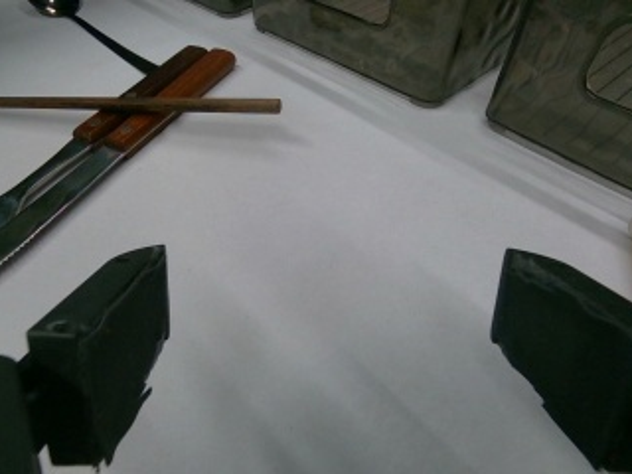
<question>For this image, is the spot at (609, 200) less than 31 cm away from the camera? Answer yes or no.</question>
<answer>yes</answer>
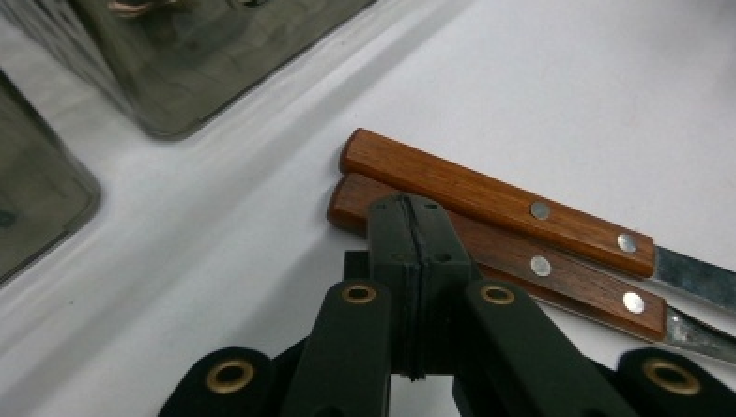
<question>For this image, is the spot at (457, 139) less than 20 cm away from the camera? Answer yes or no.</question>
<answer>yes</answer>
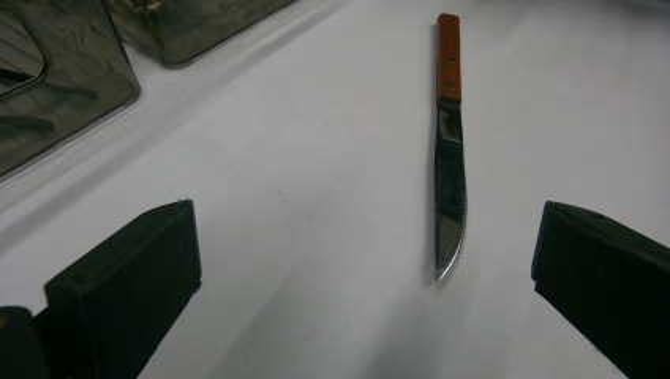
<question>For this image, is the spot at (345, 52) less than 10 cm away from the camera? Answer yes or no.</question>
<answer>no</answer>
